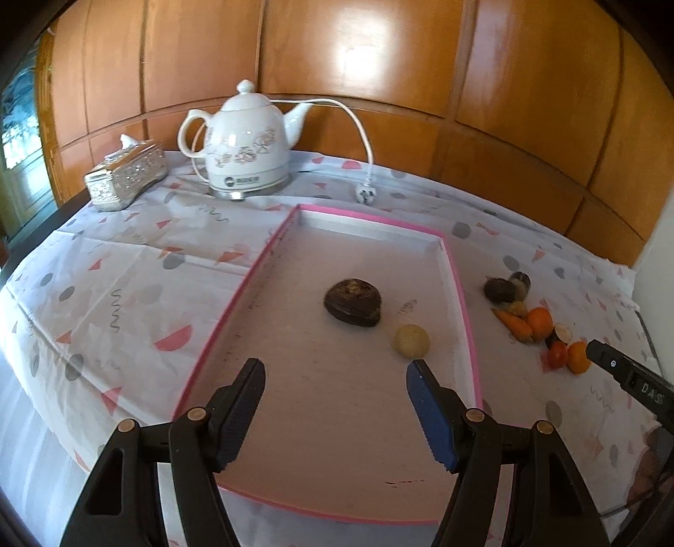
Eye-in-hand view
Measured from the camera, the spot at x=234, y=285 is 9.4 inches away.
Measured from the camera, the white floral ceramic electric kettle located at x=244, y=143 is 12.4 inches away.
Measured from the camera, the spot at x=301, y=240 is 11.5 inches away.
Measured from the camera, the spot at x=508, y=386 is 7.3 inches away.
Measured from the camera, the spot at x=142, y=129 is 18.0 inches away.
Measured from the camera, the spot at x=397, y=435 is 5.9 inches away.
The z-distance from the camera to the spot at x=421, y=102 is 14.1 inches.
